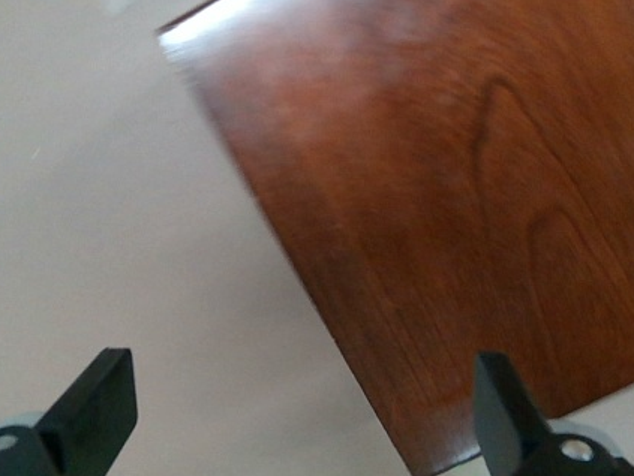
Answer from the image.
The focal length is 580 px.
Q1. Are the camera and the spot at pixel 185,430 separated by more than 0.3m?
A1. Yes.

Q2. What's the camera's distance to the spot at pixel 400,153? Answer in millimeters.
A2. 342mm.

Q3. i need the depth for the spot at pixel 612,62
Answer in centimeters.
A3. 33.3cm.

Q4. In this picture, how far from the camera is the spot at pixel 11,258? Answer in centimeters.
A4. 56.2cm.

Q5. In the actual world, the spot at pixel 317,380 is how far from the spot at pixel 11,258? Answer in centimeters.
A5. 33.1cm.

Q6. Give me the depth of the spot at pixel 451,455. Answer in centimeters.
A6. 40.3cm.

